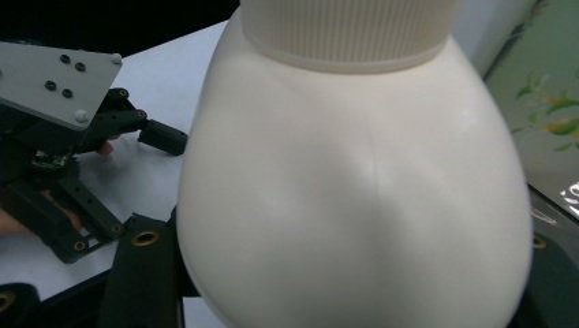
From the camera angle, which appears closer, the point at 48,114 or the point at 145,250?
the point at 145,250

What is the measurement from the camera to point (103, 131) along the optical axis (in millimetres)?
220

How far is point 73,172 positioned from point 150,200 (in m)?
0.07

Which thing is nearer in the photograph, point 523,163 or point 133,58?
point 523,163

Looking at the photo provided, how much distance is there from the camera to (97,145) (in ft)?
0.78

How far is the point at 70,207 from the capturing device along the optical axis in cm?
18.3

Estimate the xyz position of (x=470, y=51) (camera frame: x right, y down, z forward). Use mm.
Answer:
(108, -67, 176)

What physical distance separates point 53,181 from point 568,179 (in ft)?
0.98

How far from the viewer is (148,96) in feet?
1.05

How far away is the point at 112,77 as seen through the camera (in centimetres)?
17.3

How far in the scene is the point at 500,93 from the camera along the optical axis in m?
0.17

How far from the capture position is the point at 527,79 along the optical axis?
15.3 cm

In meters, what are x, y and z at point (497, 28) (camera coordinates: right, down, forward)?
(0.113, -0.073, 0.159)

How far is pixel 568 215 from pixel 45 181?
301 mm

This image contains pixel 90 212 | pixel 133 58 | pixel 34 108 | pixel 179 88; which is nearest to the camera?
pixel 34 108

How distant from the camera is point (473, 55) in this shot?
17.6 centimetres

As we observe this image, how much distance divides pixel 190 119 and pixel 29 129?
157 mm

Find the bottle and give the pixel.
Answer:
(355,170)
